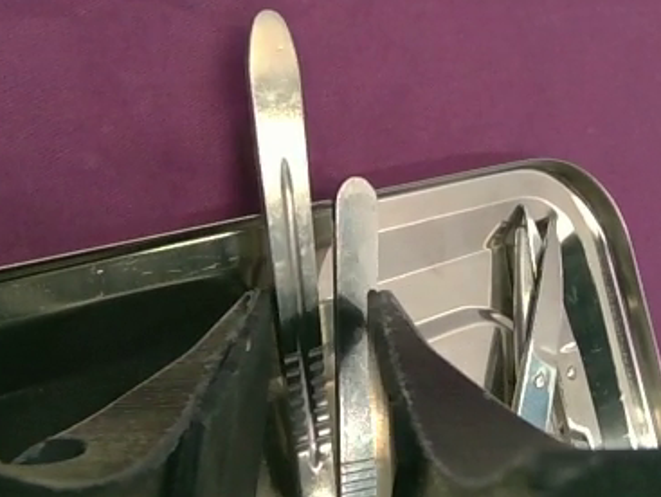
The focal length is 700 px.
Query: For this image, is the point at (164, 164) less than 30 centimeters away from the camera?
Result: yes
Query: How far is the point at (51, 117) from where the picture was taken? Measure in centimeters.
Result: approximately 13.6 centimeters
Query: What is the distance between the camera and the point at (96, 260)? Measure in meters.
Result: approximately 0.136 meters
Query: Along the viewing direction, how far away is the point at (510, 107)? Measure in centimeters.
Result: approximately 20.0 centimeters
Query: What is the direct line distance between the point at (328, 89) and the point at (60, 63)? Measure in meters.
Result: approximately 0.061 meters
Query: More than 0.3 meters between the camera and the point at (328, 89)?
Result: no
